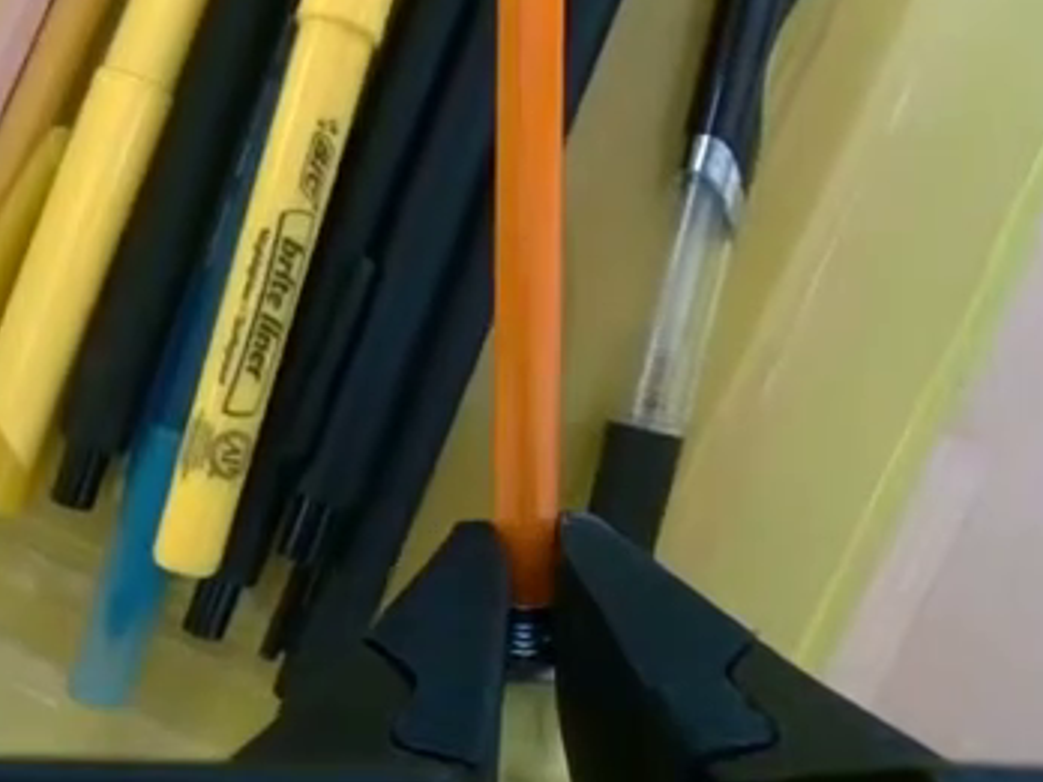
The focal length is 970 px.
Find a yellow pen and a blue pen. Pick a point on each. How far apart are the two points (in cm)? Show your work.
Yellow pen: at (130, 88), depth: about 13.4 cm
Blue pen: at (130, 597), depth: about 13.9 cm
Offset across the image: about 7.2 cm
Depth offset = 13.9 - 13.4 = 0.5 cm
Distance = sqrt(offset across the image^2 + depth offset^2) = sqrt(7.2^2 + 0.5^2) = 7.2 cm
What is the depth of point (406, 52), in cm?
13.7
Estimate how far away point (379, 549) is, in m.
0.140
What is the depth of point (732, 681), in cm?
6.8
